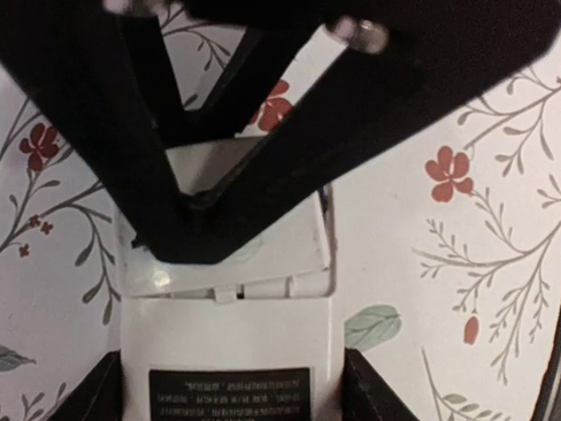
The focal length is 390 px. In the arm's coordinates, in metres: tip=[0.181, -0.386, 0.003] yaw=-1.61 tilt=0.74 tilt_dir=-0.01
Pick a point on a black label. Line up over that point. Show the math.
Black label: pixel (262, 403)
Going straight down, the gripper lands at: (231, 369)
Error right in the picture ≈ 0.007 m
Error up in the picture ≈ -0.006 m
Picture right, in the arm's axes = (cos(yaw), sin(yaw)) = (cos(-1.61), sin(-1.61)) = (-0.039, -0.999)
Picture up, in the arm's axes = (-sin(yaw), cos(yaw)) = (0.999, -0.039)
Move = error right × picture right + error up × picture up = 0.007 × (-0.039, -0.999) + (-0.006) × (0.999, -0.039) = (-0.006, -0.007) m
New position = tip + move = (0.181, -0.386) + (-0.006, -0.007) = (0.175, -0.393) m
Length of the move = √((-0.006)² + (-0.007)²) = 0.009 m
Lined up before the move (within 0.02 m)? 0.009 < 0.02, so yes
